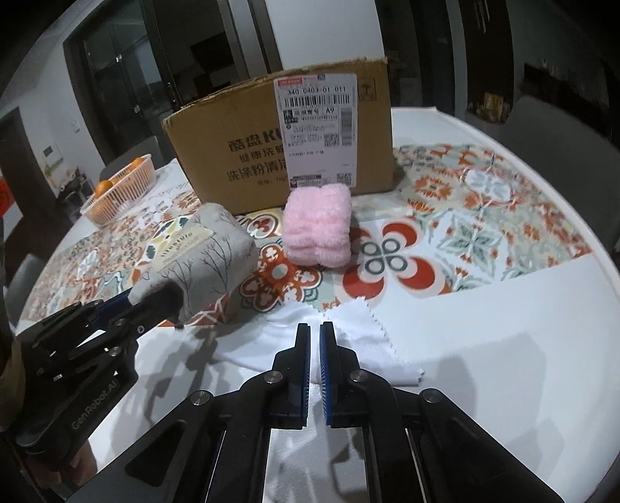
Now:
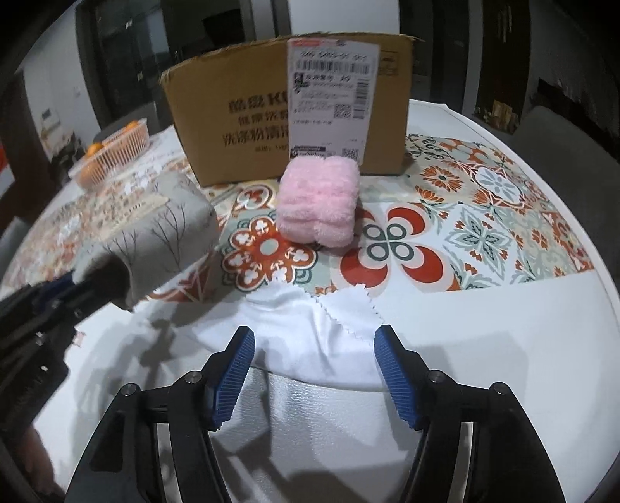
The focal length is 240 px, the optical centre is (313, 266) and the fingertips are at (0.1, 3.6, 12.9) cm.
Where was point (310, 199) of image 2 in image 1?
[309, 228]
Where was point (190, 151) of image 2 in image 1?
[198, 187]
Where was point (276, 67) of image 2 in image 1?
[266, 107]
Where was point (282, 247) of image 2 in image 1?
[291, 271]
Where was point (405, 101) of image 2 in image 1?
[387, 122]
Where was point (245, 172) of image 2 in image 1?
[251, 204]
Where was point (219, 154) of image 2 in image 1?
[225, 189]
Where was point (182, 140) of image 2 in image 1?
[188, 176]
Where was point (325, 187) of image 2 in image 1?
[321, 216]
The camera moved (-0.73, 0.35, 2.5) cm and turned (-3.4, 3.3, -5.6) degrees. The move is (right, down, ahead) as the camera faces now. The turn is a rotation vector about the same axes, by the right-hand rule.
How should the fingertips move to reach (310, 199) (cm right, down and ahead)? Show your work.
Match in image 1: (309, 228)
Lens distortion: too large to triangulate
Depth ~ 14.3 cm
Right of the camera ~ -0.2 cm
Down from the camera ~ -4.2 cm
From the fingertips = (right, down, depth) - fingertips = (-0.2, -4.2, 14.3) - (0.1, 3.6, 12.9) = (-0.3, -7.8, 1.4) cm
Between the fingers? no
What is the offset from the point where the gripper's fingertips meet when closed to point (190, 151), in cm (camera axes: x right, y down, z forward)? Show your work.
Match in image 1: (198, 187)
Lens distortion: too large to triangulate
Depth ~ 20.8 cm
Right of the camera ~ -13.0 cm
Down from the camera ~ -12.2 cm
From the fingertips = (right, down, depth) - fingertips = (-13.0, -12.2, 20.8) - (0.1, 3.6, 12.9) = (-13.1, -15.8, 7.9) cm
Between the fingers? no
